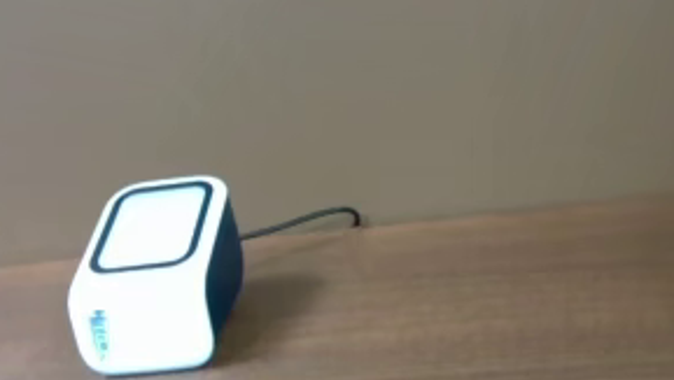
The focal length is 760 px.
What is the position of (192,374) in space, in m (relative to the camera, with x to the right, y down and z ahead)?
(-0.088, 0.115, 0.483)

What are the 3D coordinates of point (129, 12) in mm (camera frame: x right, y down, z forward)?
(-153, -132, 609)

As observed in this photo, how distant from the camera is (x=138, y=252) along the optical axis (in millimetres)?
500

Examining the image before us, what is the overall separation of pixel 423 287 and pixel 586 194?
0.174 meters

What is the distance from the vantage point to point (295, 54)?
1.961ft

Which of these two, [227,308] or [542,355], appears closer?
[542,355]

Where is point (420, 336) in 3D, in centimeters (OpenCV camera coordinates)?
(5.3, 9.2, 46.6)

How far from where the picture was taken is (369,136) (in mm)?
613

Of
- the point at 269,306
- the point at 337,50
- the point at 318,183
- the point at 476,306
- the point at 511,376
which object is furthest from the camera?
the point at 318,183

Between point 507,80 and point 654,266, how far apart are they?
18.3cm

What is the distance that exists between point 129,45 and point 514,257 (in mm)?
337

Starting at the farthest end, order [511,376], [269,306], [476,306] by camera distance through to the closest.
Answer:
[269,306] > [476,306] > [511,376]

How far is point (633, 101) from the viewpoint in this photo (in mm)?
563

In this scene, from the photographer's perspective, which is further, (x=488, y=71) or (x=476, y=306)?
(x=488, y=71)

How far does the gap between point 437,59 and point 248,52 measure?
145 millimetres

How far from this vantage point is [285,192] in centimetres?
64.5

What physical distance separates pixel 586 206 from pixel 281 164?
25.1 centimetres

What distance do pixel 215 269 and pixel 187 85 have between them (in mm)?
188

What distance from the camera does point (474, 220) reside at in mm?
605

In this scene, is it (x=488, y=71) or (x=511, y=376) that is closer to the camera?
(x=511, y=376)

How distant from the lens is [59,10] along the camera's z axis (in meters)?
0.618

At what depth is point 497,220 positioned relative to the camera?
596 millimetres

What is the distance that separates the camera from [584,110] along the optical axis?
1.878ft
